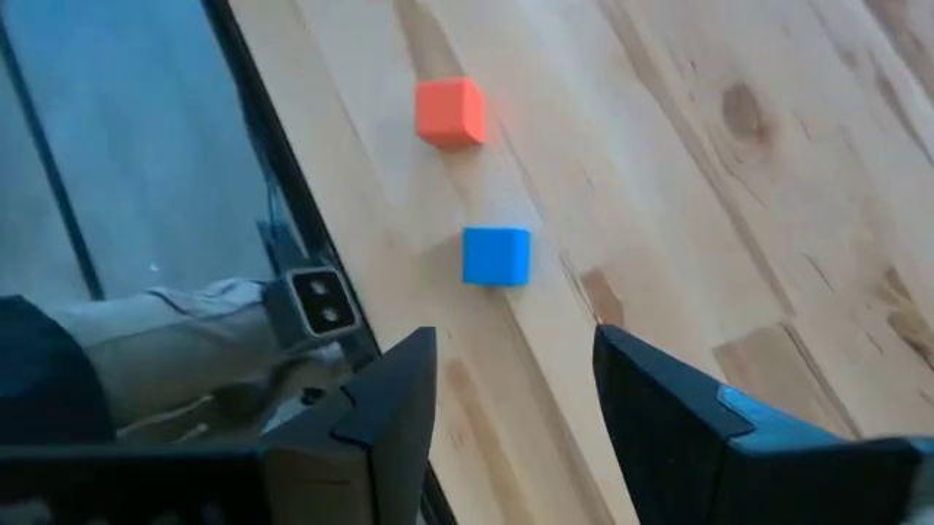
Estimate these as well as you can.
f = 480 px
What horizontal-and-vertical displacement aligns the gripper with the red-orange bar block in centimetres? Leave out the unit. Count left and down as positive. (2.5, -5.1)
Do you know how far the fingertips are from the blue cube in centimetres? Leave out the unit. 14.7
fingertips to the red-orange bar block, forward component along the tool axis only in centimetres? Leave out the unit. 17.9
